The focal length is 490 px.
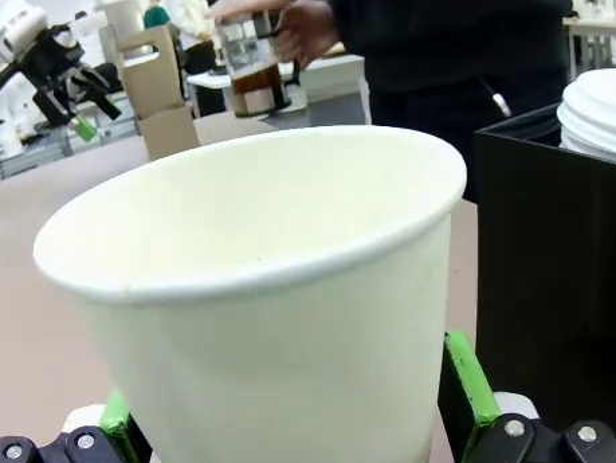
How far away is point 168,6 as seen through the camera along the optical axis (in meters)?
4.62

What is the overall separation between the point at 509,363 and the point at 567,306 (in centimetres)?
5.1

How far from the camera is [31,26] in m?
0.56

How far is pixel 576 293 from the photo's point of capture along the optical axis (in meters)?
0.16

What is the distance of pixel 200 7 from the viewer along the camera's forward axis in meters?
4.16

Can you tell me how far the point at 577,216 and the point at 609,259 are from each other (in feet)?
0.06

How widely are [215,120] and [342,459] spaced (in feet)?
3.40

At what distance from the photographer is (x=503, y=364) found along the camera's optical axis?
211 mm

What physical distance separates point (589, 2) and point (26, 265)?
17.873 feet

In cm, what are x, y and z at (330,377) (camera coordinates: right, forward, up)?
(0.4, 7.3, -2.2)

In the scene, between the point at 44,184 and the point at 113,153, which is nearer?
the point at 44,184

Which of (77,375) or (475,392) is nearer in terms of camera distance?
(475,392)

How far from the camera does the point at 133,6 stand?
558.0cm

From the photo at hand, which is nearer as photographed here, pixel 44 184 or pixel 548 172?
pixel 548 172

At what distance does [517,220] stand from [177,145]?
62.2cm

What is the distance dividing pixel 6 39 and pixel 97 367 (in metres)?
0.51

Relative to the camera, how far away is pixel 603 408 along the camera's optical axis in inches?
6.33

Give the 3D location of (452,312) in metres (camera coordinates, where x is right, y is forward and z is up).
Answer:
(0.096, 0.312, -0.053)

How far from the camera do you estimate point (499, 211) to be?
184mm

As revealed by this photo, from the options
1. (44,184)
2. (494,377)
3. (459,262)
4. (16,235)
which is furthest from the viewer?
(44,184)

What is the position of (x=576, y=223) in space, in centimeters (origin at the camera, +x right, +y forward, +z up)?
(9.3, 15.2, 0.3)

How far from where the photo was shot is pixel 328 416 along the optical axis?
0.252ft

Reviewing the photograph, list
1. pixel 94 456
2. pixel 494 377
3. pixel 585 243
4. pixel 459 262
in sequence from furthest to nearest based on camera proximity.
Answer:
pixel 459 262
pixel 494 377
pixel 585 243
pixel 94 456
